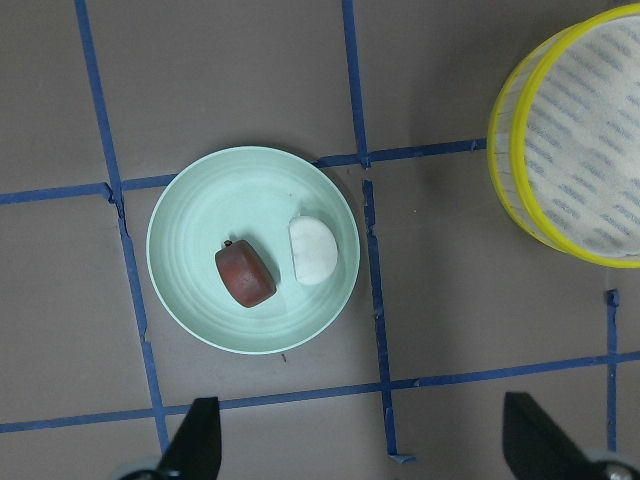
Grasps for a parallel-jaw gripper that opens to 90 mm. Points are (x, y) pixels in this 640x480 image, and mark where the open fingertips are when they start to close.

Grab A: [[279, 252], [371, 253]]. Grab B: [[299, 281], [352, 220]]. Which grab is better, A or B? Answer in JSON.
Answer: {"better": "A", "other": "too_narrow"}

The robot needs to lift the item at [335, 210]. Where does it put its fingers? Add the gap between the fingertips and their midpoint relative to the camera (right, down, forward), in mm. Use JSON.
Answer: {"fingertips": [[281, 248], [367, 250]], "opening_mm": 84, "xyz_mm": [2, 7, 451]}

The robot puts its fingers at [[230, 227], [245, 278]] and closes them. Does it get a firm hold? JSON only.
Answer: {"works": false, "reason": "finger_hits_object"}

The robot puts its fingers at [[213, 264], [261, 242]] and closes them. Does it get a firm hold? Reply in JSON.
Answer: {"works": true}

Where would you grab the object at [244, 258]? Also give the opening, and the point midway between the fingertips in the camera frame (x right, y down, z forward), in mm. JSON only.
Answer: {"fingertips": [[220, 283], [272, 253]], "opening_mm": 59, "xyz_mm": [-74, 26, 448]}

